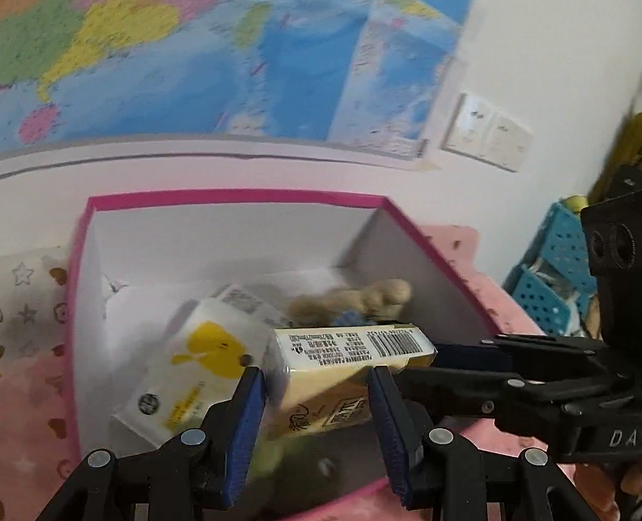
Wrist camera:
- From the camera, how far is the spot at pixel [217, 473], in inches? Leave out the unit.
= 2.5
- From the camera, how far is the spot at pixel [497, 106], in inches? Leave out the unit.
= 15.6
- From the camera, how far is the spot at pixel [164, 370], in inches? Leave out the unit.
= 8.2
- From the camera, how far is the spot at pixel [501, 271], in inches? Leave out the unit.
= 32.2
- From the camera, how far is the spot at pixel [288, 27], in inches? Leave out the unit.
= 8.9
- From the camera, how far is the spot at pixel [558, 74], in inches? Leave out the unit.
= 16.1
